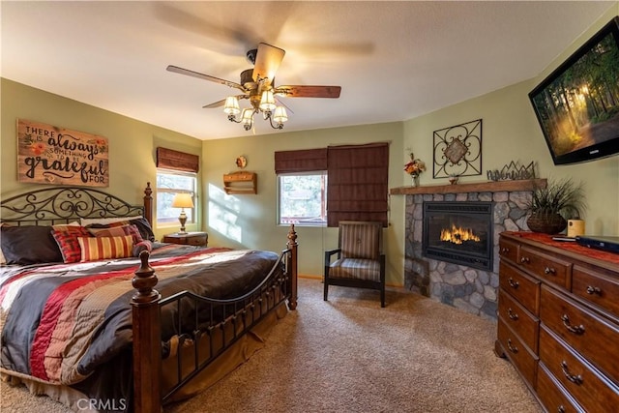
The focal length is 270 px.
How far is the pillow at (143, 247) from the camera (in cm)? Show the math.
Endpoints: (132, 251), (152, 243)
Actual span ≈ 21.8 cm
Span in the image = √((152 - 132)² + (251 - 243)²) = 22 px
Distance = focal length · actual span / span in the image = 270 · 21.8 / 22 = 267.5 cm
